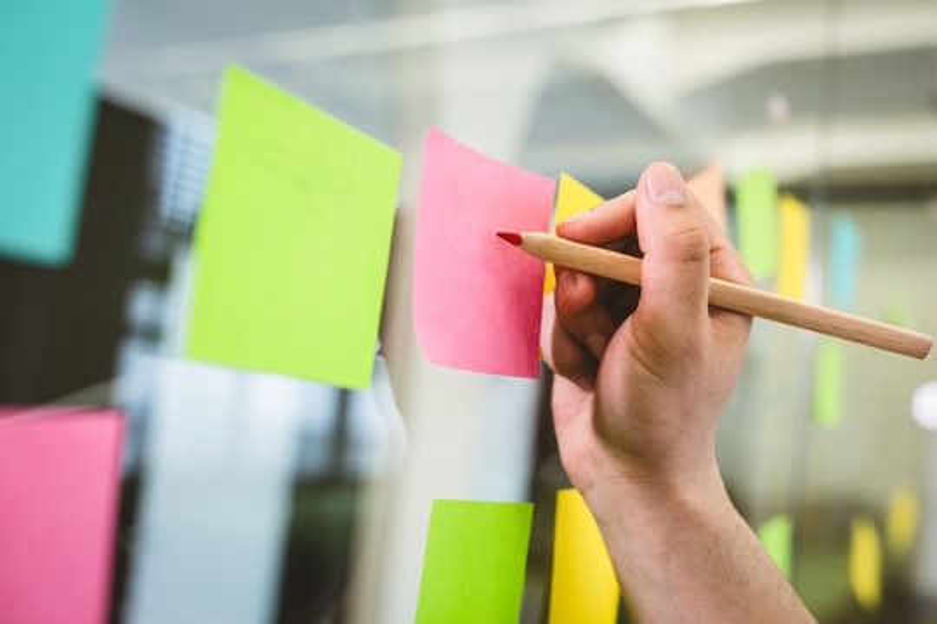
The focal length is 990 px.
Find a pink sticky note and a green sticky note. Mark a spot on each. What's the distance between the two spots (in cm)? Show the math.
Pink sticky note: pixel (478, 262), depth ≈ 33.1 cm
Green sticky note: pixel (292, 238), depth ≈ 27.6 cm
Offset in the image plane ≈ 5.2 cm
Depth offset = 33.1 − 27.6 = 5.5 cm
Distance = √(offset in the image plane² + depth offset²) = √(5.2² + 5.5²) = 7.6 cm
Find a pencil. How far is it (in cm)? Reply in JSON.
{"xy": [727, 295], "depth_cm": 33.6}
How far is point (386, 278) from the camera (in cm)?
30.8
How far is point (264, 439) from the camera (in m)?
0.298
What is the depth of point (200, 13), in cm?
26.7
